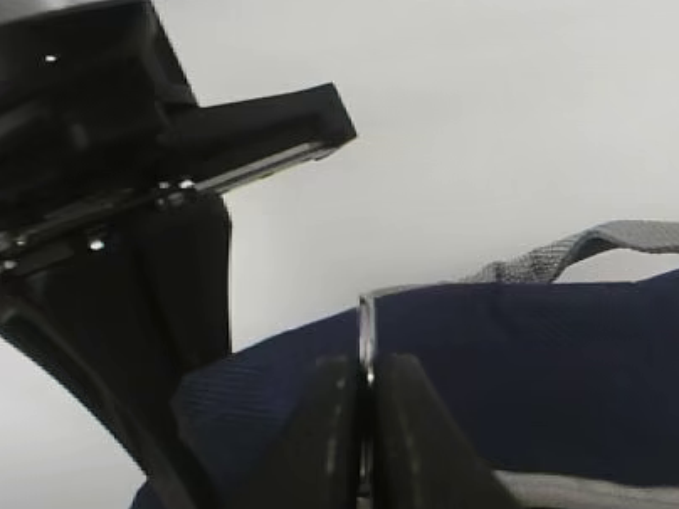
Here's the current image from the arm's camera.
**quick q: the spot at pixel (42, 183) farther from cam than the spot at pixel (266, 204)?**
no

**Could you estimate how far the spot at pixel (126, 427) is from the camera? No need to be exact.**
19 cm

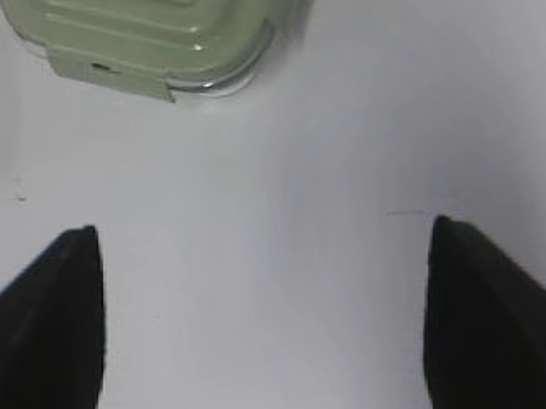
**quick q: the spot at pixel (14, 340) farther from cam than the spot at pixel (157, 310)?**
no

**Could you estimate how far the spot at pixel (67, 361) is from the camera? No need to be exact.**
10 cm

